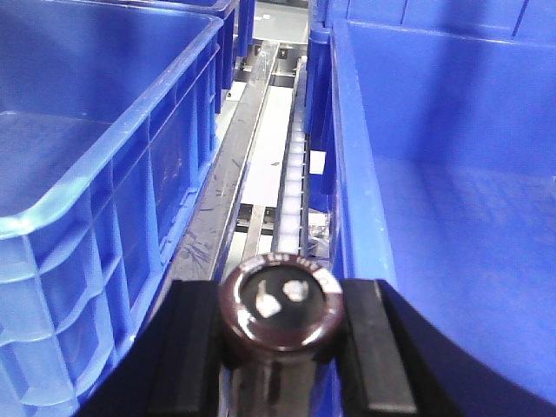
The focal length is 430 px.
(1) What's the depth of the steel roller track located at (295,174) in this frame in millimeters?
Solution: 516mm
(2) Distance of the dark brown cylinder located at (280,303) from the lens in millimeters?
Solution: 94mm
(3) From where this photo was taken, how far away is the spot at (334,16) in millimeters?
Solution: 496mm
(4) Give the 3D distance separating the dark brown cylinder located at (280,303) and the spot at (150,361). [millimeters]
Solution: 29mm
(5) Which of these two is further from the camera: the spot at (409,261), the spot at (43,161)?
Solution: the spot at (43,161)
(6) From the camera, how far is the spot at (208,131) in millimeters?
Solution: 502mm
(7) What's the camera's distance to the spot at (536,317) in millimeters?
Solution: 364mm
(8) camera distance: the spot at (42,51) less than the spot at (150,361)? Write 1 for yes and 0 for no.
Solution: 0
